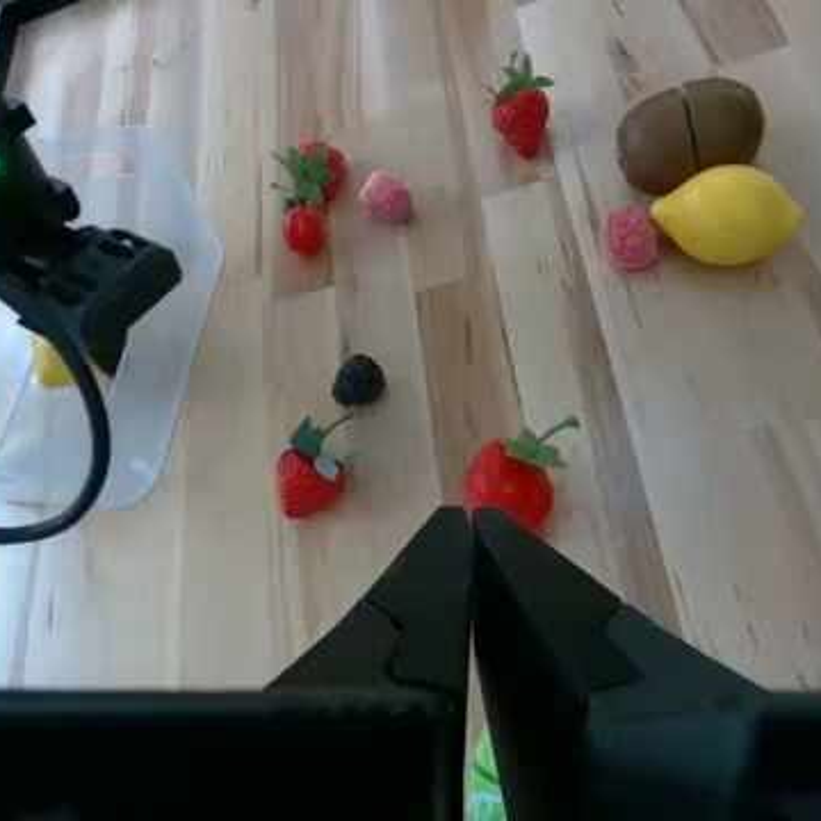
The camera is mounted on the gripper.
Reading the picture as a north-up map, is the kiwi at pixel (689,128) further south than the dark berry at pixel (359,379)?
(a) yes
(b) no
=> b
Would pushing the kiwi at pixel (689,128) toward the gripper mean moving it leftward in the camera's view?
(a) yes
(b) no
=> a
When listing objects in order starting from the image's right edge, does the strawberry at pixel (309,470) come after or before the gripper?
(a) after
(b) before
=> a
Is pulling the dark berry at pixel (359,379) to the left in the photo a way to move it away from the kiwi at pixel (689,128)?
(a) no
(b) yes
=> b
